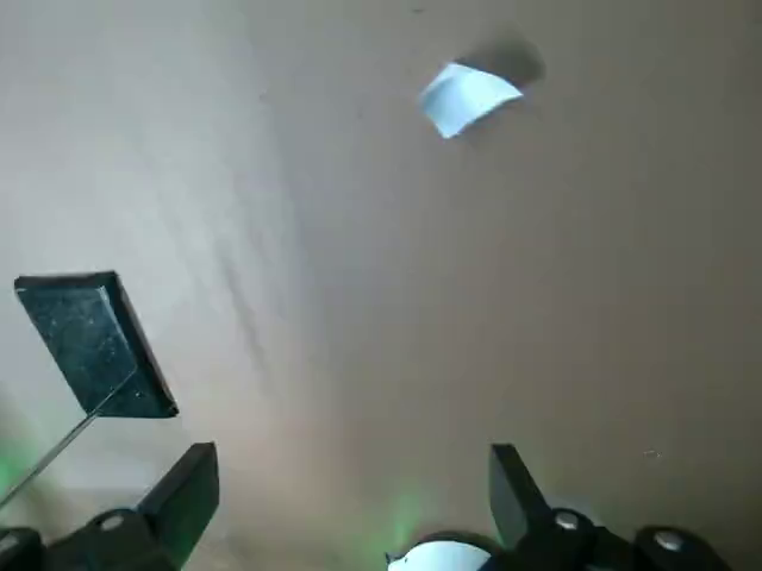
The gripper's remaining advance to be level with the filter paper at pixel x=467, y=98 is 219 mm.
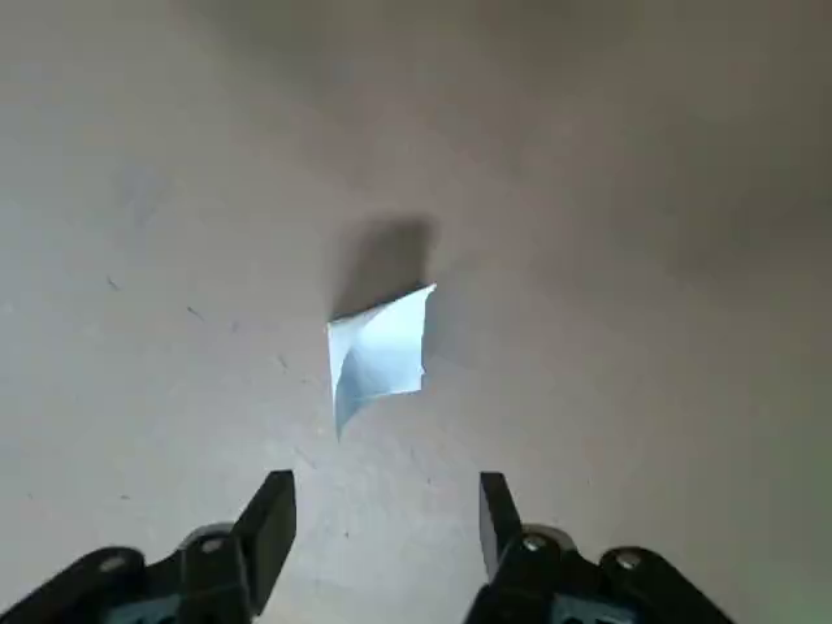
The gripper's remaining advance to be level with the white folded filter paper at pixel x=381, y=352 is 83 mm.
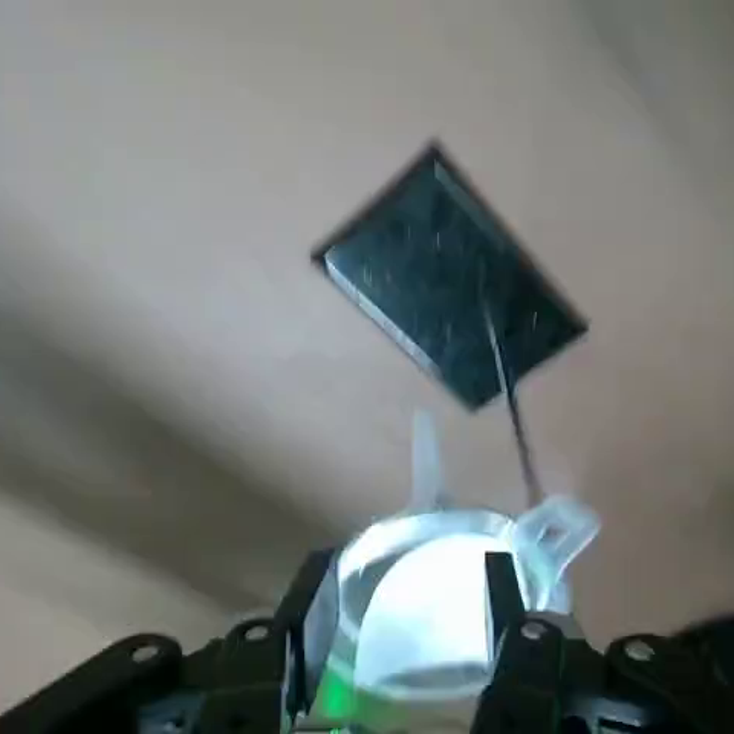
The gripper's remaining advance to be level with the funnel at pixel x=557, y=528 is 31 mm.
